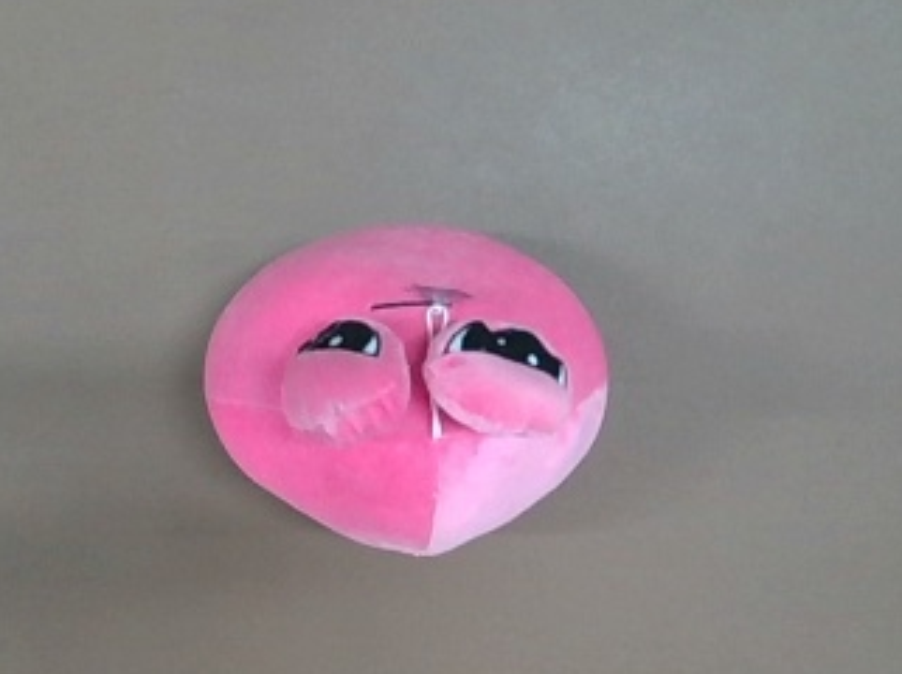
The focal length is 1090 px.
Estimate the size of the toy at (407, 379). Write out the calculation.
Real span ~ 17.0 cm
Opposite edges: (243, 286), (568, 471)
Apparent span = sqrt((568 - 243)**2 + (471 - 286)**2) = 374 px
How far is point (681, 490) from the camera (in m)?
0.60
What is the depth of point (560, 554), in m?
0.61
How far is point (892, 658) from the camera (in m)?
0.61
